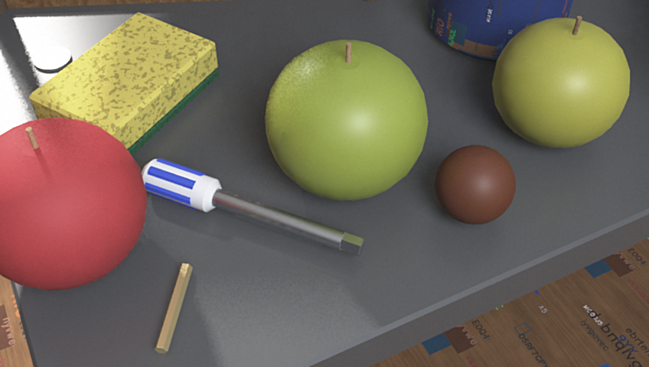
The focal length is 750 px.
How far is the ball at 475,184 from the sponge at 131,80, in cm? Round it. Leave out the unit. 20
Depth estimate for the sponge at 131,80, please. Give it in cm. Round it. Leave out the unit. 42
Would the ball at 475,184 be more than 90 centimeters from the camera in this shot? No.
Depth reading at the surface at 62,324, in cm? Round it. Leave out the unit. 34
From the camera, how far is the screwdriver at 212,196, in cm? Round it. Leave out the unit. 38
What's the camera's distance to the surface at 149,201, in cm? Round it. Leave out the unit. 39
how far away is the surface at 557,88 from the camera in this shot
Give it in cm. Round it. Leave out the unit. 38
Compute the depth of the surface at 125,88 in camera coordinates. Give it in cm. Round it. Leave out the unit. 41
